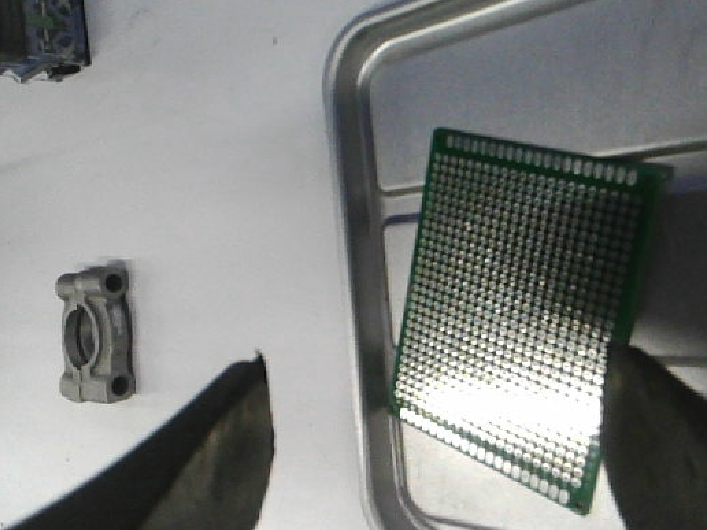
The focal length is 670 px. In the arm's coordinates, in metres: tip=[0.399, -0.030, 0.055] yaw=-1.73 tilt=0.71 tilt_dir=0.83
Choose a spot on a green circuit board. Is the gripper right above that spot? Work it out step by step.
Green circuit board: at (530, 248)
Where the gripper would land: (559, 357)
Offset right in the image ~ -0.006 m
Offset up in the image ~ 0.025 m
Image right, in the arm's axes = (cos(yaw), sin(yaw)) = (cos(-1.73), sin(-1.73)) = (-0.159, -0.987)
Image up, in the arm's axes = (-sin(yaw), cos(yaw)) = (0.987, -0.159)
Move = offset right * image right + offset up * image up = -0.006 * (-0.159, -0.987) + 0.025 * (0.987, -0.159) = (0.026, 0.002) m
Target = tip + move = (0.399, -0.030) + (0.026, 0.002) = (0.425, -0.028) m
Distance to move = sqrt(0.026**2 + 0.002**2) = 0.026 m
Lined up (within 0.02 m)? 0.026 >= 0.02, so no
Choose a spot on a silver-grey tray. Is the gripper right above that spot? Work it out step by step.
Silver-grey tray: at (689, 40)
Where the gripper would land: (559, 357)
Offset right in the image ~ 0.031 m
Offset up in the image ~ 0.068 m
Image right, in the arm's axes = (cos(yaw), sin(yaw)) = (cos(-1.73), sin(-1.73)) = (-0.159, -0.987)
Image up, in the arm's axes = (-sin(yaw), cos(yaw)) = (0.987, -0.159)
Move = offset right * image right + offset up * image up = 0.031 * (-0.159, -0.987) + 0.068 * (0.987, -0.159) = (0.062, -0.041) m
Target = tip + move = (0.399, -0.030) + (0.062, -0.041) = (0.461, -0.071) m
Distance to move = sqrt(0.062**2 + (-0.041)**2) = 0.074 m
Lined up (within 0.02 m)? 0.074 >= 0.02, so no
